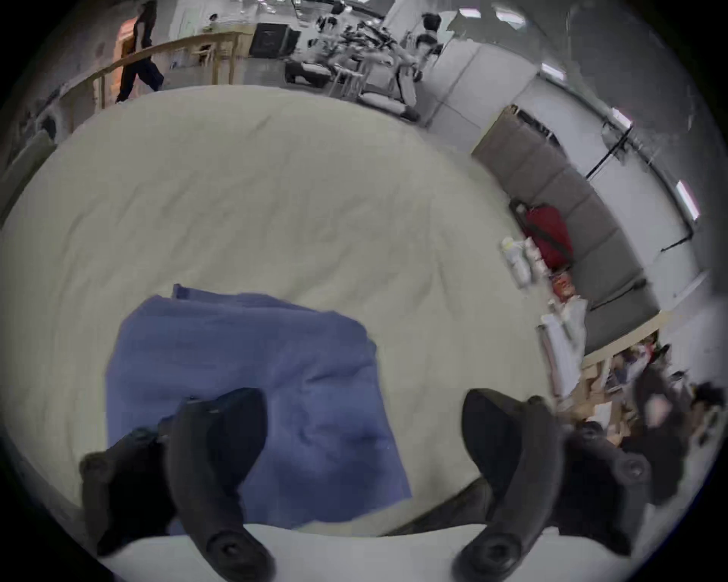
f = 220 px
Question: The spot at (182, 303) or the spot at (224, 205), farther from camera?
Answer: The spot at (224, 205).

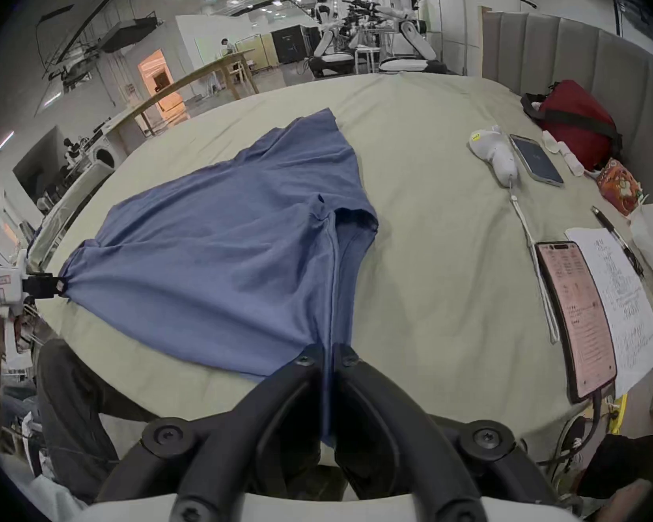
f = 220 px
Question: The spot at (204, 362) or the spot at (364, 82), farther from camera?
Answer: The spot at (364, 82).

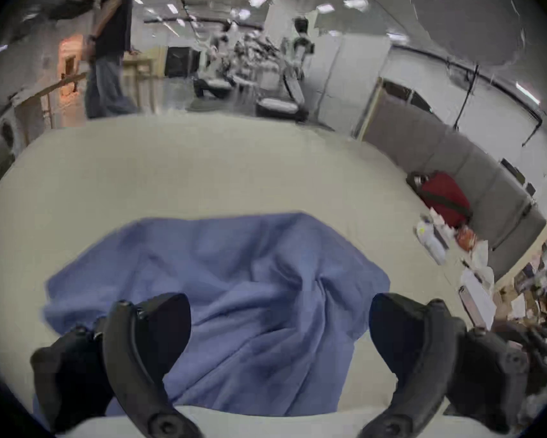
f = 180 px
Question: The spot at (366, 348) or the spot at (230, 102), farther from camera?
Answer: The spot at (230, 102).

